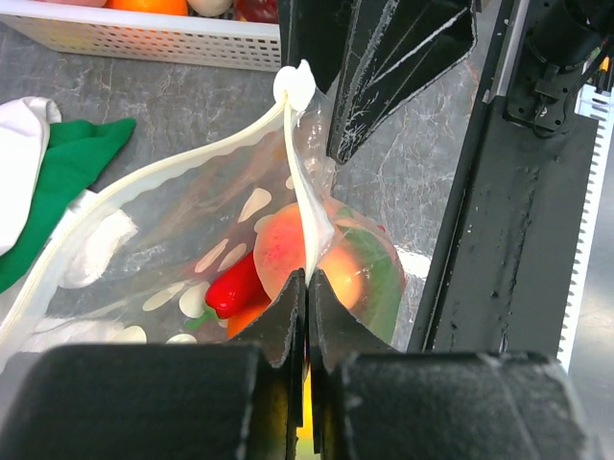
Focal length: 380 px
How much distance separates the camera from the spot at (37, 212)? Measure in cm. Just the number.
31.1
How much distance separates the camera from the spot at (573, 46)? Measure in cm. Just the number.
36.5
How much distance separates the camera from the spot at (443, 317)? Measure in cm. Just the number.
35.3
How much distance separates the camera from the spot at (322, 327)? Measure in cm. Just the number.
9.2
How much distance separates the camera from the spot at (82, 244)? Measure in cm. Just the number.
16.5
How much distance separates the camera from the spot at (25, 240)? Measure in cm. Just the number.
29.9
